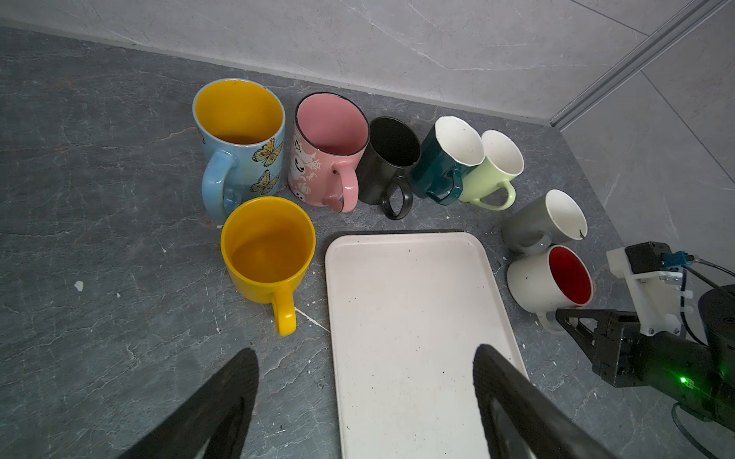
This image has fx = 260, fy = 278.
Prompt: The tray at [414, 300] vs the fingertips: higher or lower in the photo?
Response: In the photo, the tray at [414, 300] appears higher than the fingertips.

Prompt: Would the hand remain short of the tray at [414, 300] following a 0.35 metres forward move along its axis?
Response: nope

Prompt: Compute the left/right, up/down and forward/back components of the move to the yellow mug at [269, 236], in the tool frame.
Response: Measured from the fingertips in the gripper's frame, the yellow mug at [269, 236] lies 11.2 centimetres to the left, 6.7 centimetres down and 20.1 centimetres forward.

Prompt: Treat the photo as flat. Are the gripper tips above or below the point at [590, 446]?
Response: In the photo, the gripper tips are above the point at [590, 446].

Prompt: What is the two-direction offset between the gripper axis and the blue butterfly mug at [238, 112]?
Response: Move the gripper 14.4 centimetres to the left and 5.7 centimetres up.

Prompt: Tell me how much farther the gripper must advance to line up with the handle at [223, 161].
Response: About 17.9 centimetres along the axis.

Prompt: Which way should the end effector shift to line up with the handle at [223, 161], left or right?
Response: Going by the photo, left.

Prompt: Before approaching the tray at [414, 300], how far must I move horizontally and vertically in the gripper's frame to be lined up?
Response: Aligning the claw with the tray at [414, 300] in the gripper's frame takes 7.0 centimetres to the right and 17.1 centimetres down.

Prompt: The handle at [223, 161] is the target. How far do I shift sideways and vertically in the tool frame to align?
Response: The in-plane displacement from the gripper axis to the handle at [223, 161] amounts to 13.3 centimetres to the left and 2.3 centimetres up.

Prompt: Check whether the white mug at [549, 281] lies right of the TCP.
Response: yep

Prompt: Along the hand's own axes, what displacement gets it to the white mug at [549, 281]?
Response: The TCP reaches the white mug at [549, 281] after a tool-frame translation of 26.3 centimetres to the right, 15.2 centimetres down and 22.4 centimetres forward.

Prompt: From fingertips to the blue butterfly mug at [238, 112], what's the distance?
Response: It's 29.8 centimetres.

